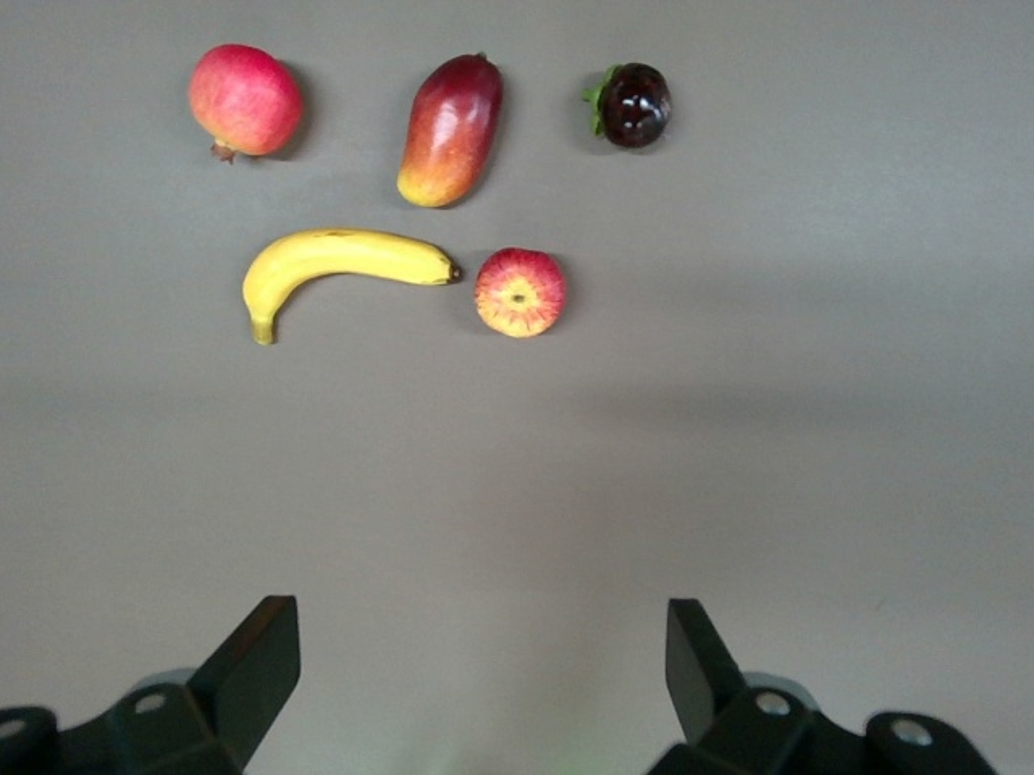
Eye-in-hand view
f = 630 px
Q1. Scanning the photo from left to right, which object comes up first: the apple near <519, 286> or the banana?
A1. the banana

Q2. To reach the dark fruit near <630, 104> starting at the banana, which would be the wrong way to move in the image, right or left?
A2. left

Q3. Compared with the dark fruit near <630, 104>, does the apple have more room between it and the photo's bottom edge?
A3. no

